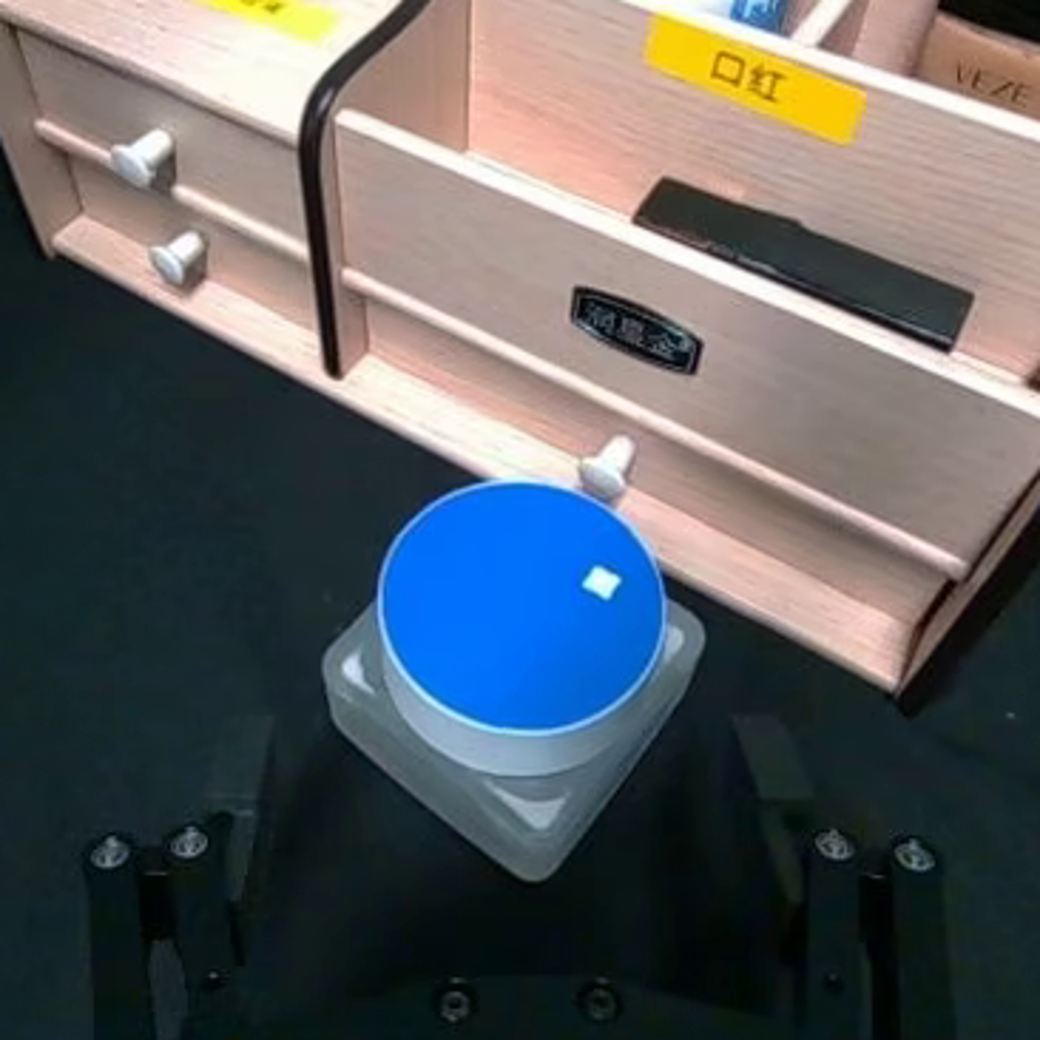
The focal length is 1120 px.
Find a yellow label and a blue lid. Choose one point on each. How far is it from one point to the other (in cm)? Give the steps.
Yellow label: pixel (777, 86), depth ≈ 24.1 cm
Blue lid: pixel (524, 598), depth ≈ 20.9 cm
Difference across the image ≈ 11.9 cm
Depth difference = 24.1 - 20.9 = 3.2 cm
Total distance = √(difference across the image² + depth difference²) = √(11.9² + 3.2²) = 12.3 cm
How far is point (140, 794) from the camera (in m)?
0.237
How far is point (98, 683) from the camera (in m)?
0.253
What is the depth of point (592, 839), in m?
0.232
